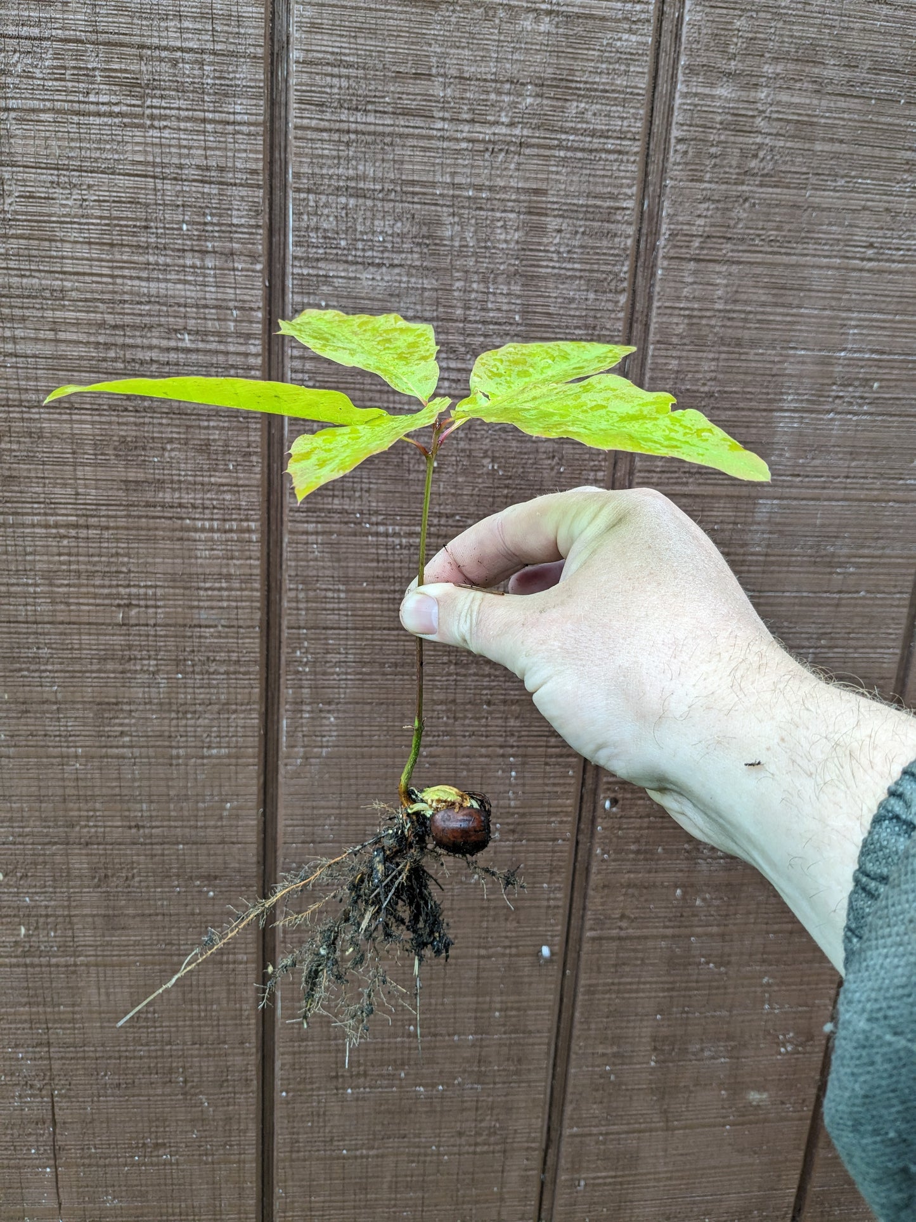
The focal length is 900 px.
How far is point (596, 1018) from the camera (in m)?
0.557
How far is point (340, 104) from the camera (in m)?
0.450
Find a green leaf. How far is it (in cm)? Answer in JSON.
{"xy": [238, 395], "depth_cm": 29.6}
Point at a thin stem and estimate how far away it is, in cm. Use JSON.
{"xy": [420, 638], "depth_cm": 39.6}
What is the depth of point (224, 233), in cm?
45.8
